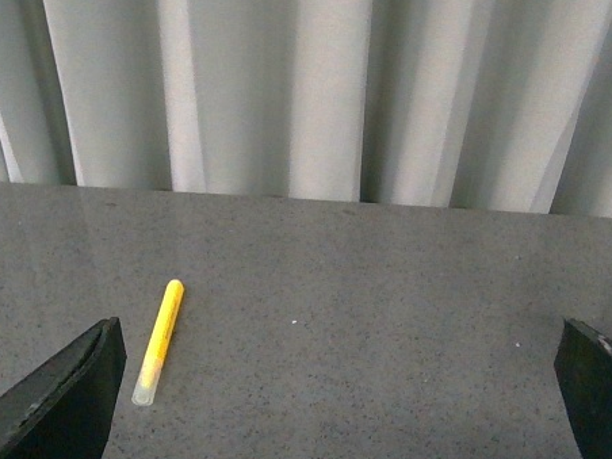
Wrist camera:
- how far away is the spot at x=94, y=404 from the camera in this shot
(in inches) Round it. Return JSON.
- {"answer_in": 3}
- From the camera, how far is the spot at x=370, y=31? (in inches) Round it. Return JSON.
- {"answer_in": 22}
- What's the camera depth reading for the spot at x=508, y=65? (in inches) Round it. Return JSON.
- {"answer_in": 25}
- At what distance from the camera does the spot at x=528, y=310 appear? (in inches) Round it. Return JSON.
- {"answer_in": 20}
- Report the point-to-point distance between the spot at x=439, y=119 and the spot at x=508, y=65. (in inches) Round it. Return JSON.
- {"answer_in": 4}
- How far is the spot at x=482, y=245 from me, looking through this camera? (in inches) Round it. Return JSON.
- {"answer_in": 24}
